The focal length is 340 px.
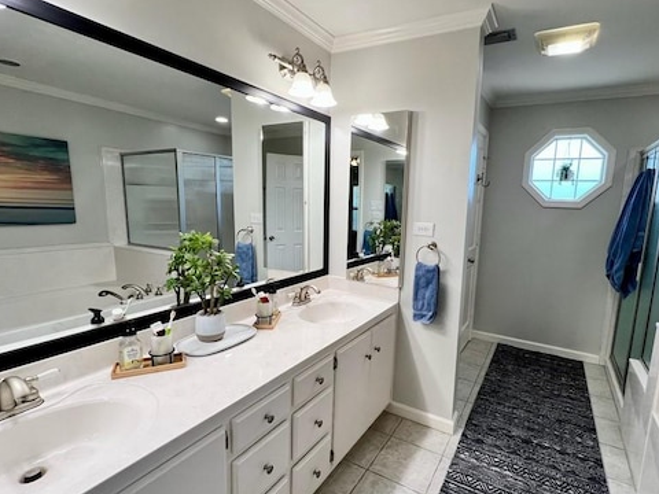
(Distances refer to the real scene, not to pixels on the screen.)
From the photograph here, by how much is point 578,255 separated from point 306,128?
273cm

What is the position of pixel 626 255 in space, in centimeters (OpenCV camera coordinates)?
(225, 7, 234)

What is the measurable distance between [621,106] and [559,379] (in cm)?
241

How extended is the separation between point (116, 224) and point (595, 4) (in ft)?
8.16

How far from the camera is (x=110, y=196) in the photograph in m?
1.37

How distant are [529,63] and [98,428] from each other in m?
3.16

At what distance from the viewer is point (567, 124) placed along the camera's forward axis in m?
2.93

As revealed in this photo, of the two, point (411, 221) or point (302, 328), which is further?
point (411, 221)

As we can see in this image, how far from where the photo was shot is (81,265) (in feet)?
4.35

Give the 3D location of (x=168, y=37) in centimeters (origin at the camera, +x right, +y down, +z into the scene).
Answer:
(-66, -87, 149)

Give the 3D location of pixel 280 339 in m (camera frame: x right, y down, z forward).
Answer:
(-0.22, 0.44, 1.59)

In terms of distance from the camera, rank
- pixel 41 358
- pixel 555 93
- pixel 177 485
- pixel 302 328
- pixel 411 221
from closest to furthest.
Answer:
pixel 177 485, pixel 41 358, pixel 302 328, pixel 411 221, pixel 555 93

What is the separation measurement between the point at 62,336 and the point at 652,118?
4.09 metres

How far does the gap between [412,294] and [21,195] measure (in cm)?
189

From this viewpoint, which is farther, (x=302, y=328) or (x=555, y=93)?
(x=555, y=93)

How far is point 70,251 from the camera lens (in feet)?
4.27

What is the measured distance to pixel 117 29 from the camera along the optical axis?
134 cm

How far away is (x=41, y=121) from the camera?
3.98 feet

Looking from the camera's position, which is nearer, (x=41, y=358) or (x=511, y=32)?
(x=41, y=358)

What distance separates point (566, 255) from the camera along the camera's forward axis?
301cm

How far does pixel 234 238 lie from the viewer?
6.18ft

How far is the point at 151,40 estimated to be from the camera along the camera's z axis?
1.44 metres

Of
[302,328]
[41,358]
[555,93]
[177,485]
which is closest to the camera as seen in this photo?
[177,485]
